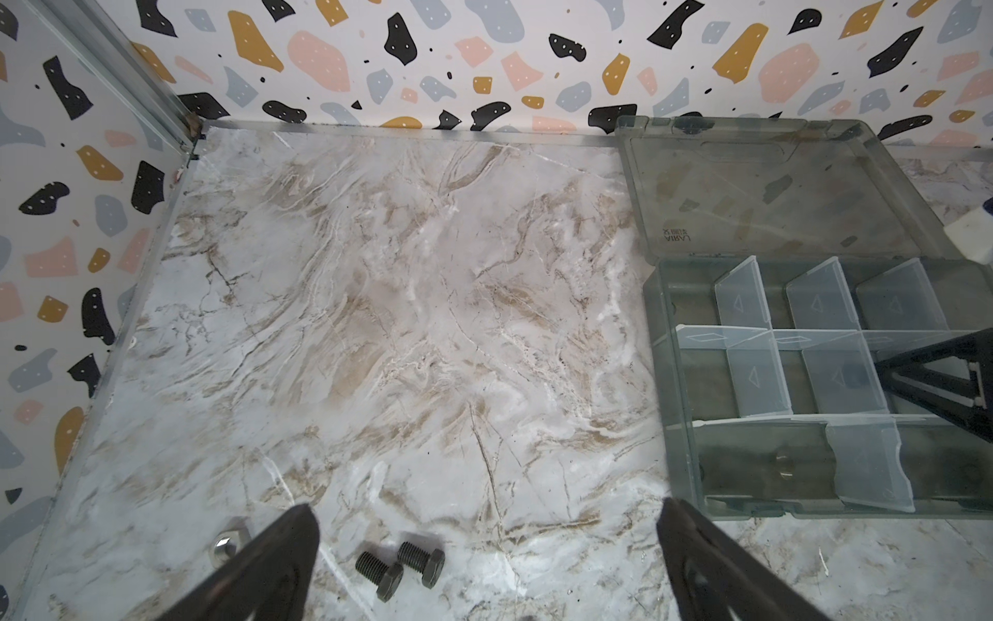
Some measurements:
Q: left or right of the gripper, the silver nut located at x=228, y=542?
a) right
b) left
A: b
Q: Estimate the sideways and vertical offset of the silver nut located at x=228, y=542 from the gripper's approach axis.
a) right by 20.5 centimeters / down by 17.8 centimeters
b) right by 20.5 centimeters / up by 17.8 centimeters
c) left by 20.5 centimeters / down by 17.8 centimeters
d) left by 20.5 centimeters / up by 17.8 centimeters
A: c
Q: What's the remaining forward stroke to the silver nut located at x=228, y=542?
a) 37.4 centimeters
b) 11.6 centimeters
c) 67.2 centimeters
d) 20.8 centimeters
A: b
